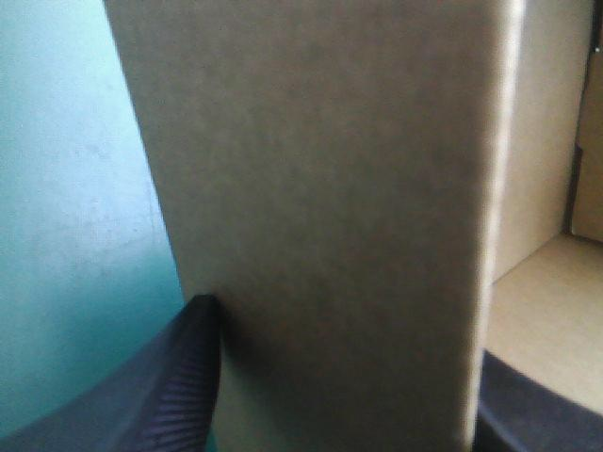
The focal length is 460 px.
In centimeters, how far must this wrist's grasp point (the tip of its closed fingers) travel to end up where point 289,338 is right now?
2.9

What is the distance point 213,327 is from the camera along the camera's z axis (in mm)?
108

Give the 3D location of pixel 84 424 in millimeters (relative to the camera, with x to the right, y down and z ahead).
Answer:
(-30, 31, 65)

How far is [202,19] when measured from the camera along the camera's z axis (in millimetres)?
79

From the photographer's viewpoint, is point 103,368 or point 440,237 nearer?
point 440,237

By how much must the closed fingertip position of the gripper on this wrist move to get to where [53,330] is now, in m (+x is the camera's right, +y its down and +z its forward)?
(-0.135, 0.039, 0.137)

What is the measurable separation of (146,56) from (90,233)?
20.7 centimetres

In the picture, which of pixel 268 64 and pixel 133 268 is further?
pixel 133 268

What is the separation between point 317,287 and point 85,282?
233mm

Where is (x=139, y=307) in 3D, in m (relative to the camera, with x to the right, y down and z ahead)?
(-0.095, 0.063, 0.281)

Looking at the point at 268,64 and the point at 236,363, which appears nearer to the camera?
the point at 268,64

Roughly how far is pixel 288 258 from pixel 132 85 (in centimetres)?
6.1

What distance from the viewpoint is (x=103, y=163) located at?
0.29 meters

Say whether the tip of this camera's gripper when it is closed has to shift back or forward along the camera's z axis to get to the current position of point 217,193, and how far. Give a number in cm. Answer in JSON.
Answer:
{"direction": "back", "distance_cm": 2.5}

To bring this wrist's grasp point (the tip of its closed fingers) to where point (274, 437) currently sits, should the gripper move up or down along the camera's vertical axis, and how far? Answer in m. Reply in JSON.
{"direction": "down", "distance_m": 0.026}

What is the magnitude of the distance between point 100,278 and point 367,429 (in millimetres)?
233

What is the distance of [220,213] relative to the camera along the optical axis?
0.10m

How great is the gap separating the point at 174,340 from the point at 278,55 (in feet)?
0.19

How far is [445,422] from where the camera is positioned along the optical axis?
0.07 meters

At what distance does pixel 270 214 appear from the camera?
0.268ft

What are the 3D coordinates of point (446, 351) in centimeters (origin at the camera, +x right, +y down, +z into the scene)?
(1.9, 1.9, 6.1)

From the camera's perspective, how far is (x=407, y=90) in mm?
53

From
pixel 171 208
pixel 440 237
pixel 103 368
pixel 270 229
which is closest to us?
pixel 440 237

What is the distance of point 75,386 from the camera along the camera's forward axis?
255 millimetres

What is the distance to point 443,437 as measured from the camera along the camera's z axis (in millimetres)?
67

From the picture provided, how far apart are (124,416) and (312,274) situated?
3.5 centimetres

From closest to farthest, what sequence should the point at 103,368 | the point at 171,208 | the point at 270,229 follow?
the point at 270,229 < the point at 171,208 < the point at 103,368
